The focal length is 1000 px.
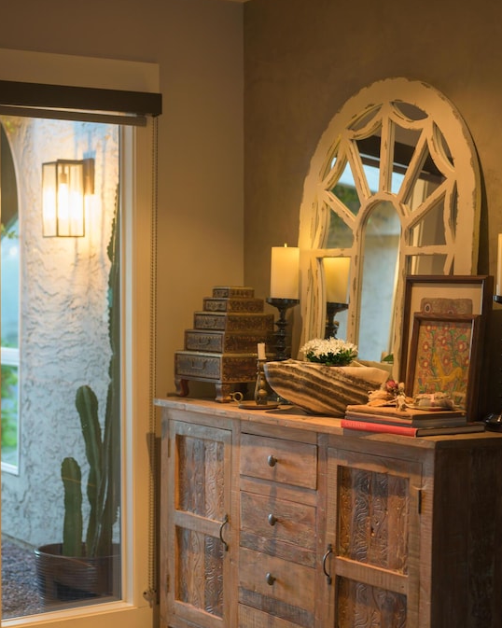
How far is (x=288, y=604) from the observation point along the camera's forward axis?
326 cm

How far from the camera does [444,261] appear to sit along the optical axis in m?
3.25

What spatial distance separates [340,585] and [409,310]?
915mm

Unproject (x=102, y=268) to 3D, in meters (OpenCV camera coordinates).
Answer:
(-0.61, -0.19, 4.12)

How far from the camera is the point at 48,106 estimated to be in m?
3.80

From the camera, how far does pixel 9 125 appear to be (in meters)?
3.86

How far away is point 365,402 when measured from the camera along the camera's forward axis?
3.24 metres

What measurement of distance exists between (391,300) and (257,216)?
3.08ft

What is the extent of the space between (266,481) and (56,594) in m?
1.18

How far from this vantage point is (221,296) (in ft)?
12.7

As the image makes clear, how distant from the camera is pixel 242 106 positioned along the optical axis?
14.0ft

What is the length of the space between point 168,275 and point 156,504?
93cm

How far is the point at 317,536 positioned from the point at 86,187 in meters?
1.79

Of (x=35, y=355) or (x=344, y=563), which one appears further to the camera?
(x=35, y=355)

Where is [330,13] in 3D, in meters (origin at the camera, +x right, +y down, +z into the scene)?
(0.30, -1.13, 3.77)

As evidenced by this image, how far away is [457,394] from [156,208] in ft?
5.17

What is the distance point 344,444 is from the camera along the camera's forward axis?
3024 mm

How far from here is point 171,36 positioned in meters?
4.07

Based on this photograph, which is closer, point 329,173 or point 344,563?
point 344,563

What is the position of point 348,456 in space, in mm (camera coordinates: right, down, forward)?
(295, 431, 3011)
